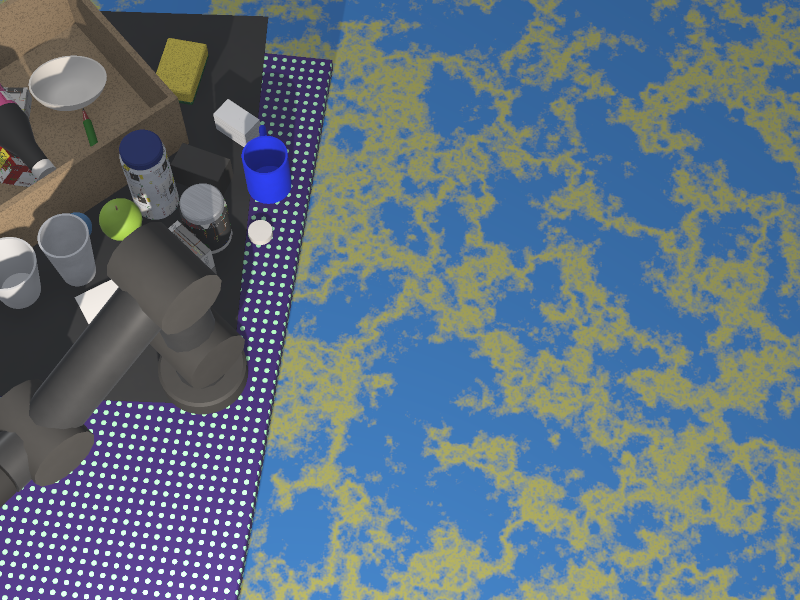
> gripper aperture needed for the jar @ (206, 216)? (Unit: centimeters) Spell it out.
Six centimetres.
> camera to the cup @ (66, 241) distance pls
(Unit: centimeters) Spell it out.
One hundred ninety-nine centimetres.
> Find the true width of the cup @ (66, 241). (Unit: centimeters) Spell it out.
Eleven centimetres.
